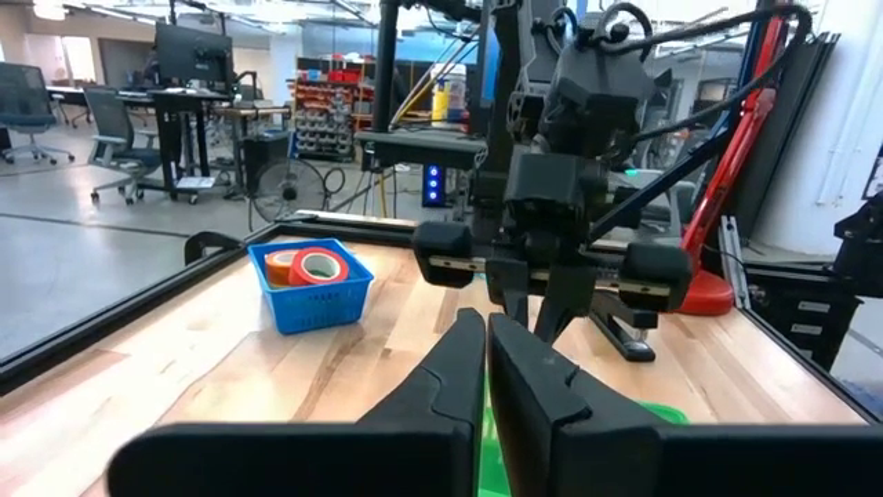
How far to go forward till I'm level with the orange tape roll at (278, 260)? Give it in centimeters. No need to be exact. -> About 36cm.
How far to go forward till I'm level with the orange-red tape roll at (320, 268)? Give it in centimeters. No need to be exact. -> About 36cm.
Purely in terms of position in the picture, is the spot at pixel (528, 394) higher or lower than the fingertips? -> The spot at pixel (528, 394) is lower in the picture.
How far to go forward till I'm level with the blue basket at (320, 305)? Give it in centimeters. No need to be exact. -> About 31cm.
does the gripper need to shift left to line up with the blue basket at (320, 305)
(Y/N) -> Y
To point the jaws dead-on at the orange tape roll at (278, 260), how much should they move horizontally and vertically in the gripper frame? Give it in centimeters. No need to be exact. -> You'd move 19cm left and 12cm down.
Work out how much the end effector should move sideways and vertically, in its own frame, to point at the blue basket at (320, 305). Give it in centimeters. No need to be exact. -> It's 14cm left and 15cm down.
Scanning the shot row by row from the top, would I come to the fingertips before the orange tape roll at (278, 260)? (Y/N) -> N.
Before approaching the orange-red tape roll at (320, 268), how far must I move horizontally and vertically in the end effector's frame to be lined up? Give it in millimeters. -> The gripper should go 148mm left and 128mm down.
